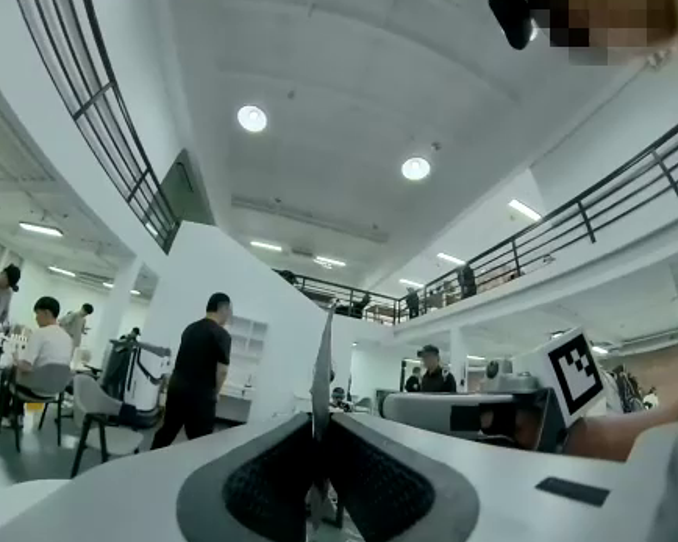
- real distance pixel column 258, row 192 to pixel column 469, row 272: 6.40 m
- pixel column 469, row 272 vs pixel column 228, row 395 nearer camera: pixel column 228, row 395
- far object pixel column 142, row 389 vs pixel column 258, row 192: pixel column 258, row 192
